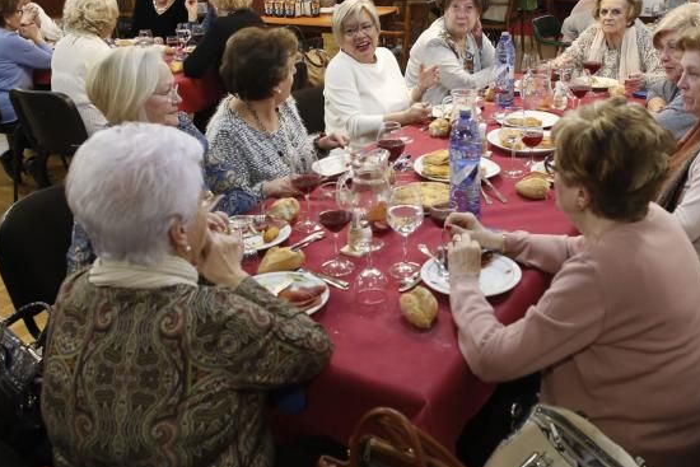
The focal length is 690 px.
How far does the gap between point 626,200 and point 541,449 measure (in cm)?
55

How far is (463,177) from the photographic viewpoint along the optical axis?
2.12m

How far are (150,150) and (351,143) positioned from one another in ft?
6.36

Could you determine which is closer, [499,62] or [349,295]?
[349,295]

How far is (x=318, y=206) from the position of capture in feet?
7.52

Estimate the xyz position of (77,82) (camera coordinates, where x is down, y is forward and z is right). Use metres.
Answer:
(-0.89, 4.16, -1.58)

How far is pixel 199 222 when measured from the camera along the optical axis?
1.48 m

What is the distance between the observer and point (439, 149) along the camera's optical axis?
2852 mm

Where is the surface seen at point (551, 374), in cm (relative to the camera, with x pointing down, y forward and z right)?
(33, 161, 48)

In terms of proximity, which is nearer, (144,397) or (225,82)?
(144,397)

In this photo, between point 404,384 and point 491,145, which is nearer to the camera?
point 404,384

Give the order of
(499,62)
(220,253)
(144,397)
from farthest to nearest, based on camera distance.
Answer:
1. (499,62)
2. (220,253)
3. (144,397)

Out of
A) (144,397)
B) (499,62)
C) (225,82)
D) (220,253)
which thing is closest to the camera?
(144,397)

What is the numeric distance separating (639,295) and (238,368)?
2.65 ft

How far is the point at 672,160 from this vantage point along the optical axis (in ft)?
8.01

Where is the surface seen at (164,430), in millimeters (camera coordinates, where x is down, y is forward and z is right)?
(349, 1281, -325)

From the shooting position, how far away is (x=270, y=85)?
2.56 meters

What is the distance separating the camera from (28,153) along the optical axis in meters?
6.08

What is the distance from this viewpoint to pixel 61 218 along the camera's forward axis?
7.38 feet

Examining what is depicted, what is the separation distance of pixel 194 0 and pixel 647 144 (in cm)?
572

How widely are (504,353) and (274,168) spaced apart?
4.67ft

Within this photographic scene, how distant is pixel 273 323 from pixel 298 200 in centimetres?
107

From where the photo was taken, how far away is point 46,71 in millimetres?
5088
